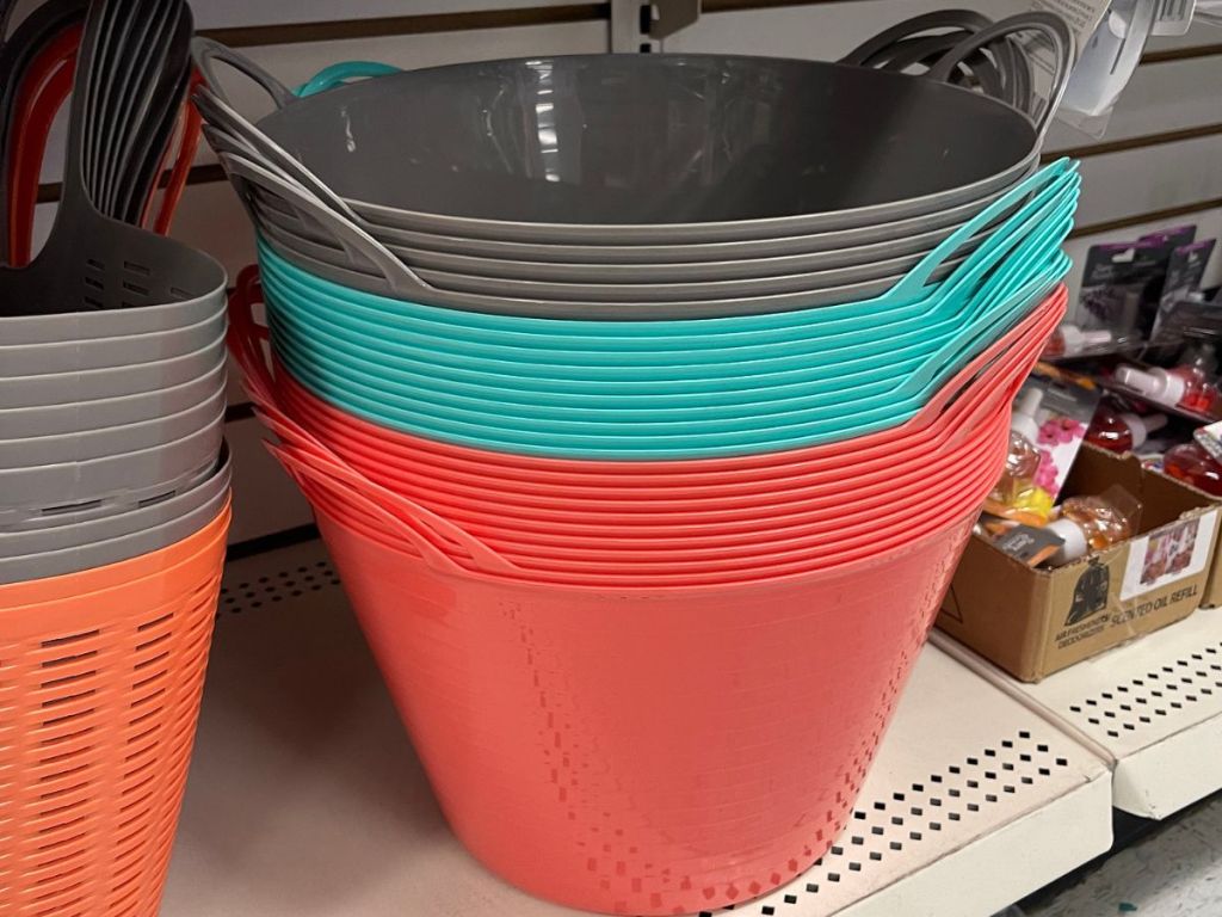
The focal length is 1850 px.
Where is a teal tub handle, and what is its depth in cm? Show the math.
Location: (980, 222)
Opposite edges: (889, 299), (1075, 164)
Size in pixels = √((1075 - 889)² + (299 - 164)²) = 230 px
Real size ≈ 9.6 cm
Depth = focal length × real size / size in pixels = 1850 × 9.6 / 230 = 77.2 cm
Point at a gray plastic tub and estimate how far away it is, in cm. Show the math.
Location: (641, 142)
Opposite edges: (213, 123), (1037, 142)
Size in pixels = √((1037 - 213)² + (142 - 123)²) = 824 px
Real size ≈ 46.5 cm
Depth = focal length × real size / size in pixels = 1850 × 46.5 / 824 = 104.4 cm
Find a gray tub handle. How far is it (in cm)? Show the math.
Location: (332, 223)
Opposite edges: (221, 153), (431, 293)
Size in pixels = √((431 - 221)² + (293 - 153)²) = 252 px
Real size ≈ 10.2 cm
Depth = focal length × real size / size in pixels = 1850 × 10.2 / 252 = 74.9 cm
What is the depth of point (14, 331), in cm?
68.6
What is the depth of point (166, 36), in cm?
86.7
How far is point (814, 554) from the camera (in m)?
0.775
